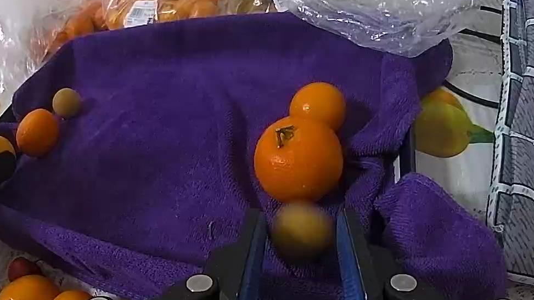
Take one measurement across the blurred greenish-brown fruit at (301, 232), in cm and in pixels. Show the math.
Real size: about 2.3 cm
Opposite edges: (301, 203), (301, 257)
Size in pixels = 257 - 203 = 54 px
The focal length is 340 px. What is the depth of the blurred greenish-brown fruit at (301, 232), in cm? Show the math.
Distance from the camera = focal length * real size / size in pixels = 340 * 2.3 / 54 = 14.5 cm
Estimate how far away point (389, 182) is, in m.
0.154
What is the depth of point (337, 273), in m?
0.134
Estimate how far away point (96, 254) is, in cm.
11.8
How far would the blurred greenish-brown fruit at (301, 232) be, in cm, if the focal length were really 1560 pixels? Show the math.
Distance from the camera = focal length * real size / size in pixels = 1560 * 2.3 / 54 = 66.4 cm
